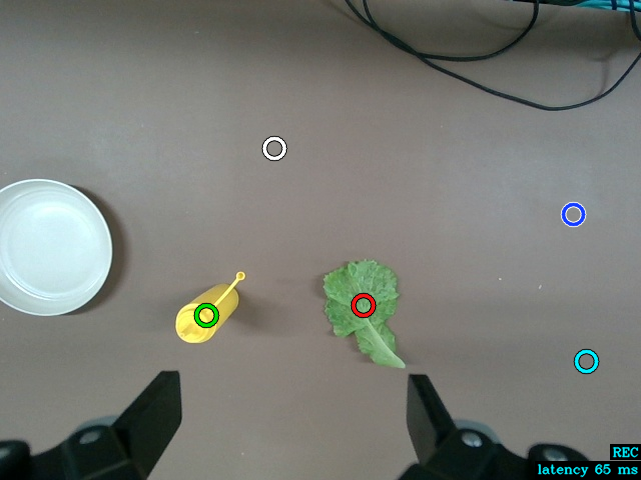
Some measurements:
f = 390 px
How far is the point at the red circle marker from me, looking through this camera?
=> 0.571 m
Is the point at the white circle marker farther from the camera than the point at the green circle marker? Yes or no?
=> yes
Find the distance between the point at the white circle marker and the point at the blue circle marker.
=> 0.465 m
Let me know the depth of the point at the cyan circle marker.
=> 0.609 m
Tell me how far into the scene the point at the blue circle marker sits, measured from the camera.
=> 0.589 m
